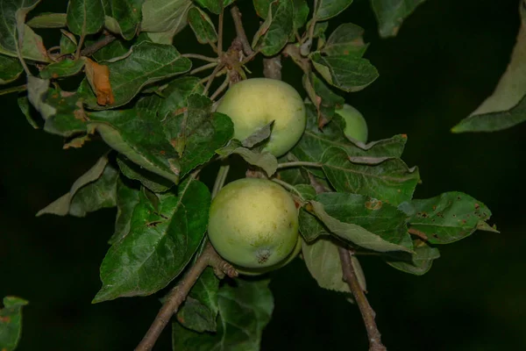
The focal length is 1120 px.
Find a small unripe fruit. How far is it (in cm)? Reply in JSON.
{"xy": [253, 223], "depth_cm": 72.0}
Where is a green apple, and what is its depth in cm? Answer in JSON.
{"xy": [266, 111], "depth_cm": 74.5}
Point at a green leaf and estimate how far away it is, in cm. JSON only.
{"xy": [156, 242], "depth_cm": 71.1}
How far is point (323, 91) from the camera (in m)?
0.78
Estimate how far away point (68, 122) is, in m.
0.66
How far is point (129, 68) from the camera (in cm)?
72.1
